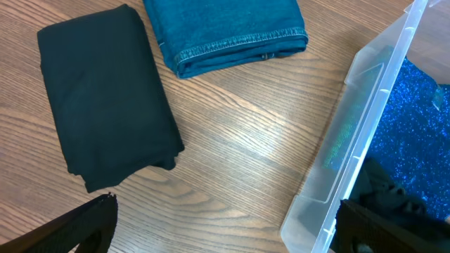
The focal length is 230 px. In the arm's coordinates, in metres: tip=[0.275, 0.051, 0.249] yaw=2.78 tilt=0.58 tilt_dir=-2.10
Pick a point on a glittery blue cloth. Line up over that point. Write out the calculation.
Glittery blue cloth: at (410, 145)
Spot straight below the gripper: (207, 167)
Error right in the picture ≈ 0.301 m
Error up in the picture ≈ 0.036 m
Picture right, in the arm's axes = (cos(yaw), sin(yaw)) = (cos(2.78), sin(2.78)) = (-0.935, 0.354)
Picture up, in the arm's axes = (-sin(yaw), cos(yaw)) = (-0.354, -0.935)
Move = error right × picture right + error up × picture up = 0.301 × (-0.935, 0.354) + 0.036 × (-0.354, -0.935) = (-0.294, 0.073) m
Goal = tip + move = (0.275, 0.051) + (-0.294, 0.073) = (-0.019, 0.124) m
Length of the move = √((-0.294)² + 0.073²) = 0.303 m
Already lined up (within 0.02 m)? 0.303 ≥ 0.02, so no
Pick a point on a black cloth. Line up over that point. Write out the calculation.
Black cloth: at (117, 130)
Spot straight below the gripper: (207, 167)
Error right in the picture ≈ -0.120 m
Error up in the picture ≈ 0.051 m
Picture right, in the arm's axes = (cos(yaw), sin(yaw)) = (cos(2.78), sin(2.78)) = (-0.935, 0.354)
Picture up, in the arm's axes = (-sin(yaw), cos(yaw)) = (-0.354, -0.935)
Move = error right × picture right + error up × picture up = -0.120 × (-0.935, 0.354) + 0.051 × (-0.354, -0.935) = (0.094, -0.090) m
Goal = tip + move = (0.275, 0.051) + (0.094, -0.090) = (0.369, -0.039) m
Length of the move = √(0.094² + (-0.090)²) = 0.130 m
Already lined up (within 0.02 m)? 0.130 ≥ 0.02, so no
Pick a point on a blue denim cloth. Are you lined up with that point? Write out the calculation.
Blue denim cloth: at (218, 34)
Spot straight below the gripper: (207, 167)
Error right in the picture ≈ 0.010 m
Error up in the picture ≈ 0.182 m
Picture right, in the arm's axes = (cos(yaw), sin(yaw)) = (cos(2.78), sin(2.78)) = (-0.935, 0.354)
Picture up, in the arm's axes = (-sin(yaw), cos(yaw)) = (-0.354, -0.935)
Move = error right × picture right + error up × picture up = 0.010 × (-0.935, 0.354) + 0.182 × (-0.354, -0.935) = (-0.074, -0.167) m
Goal = tip + move = (0.275, 0.051) + (-0.074, -0.167) = (0.201, -0.116) m
Length of the move = √((-0.074)² + (-0.167)²) = 0.183 m
Lined up (within 0.02 m)? 0.183 ≥ 0.02, so no
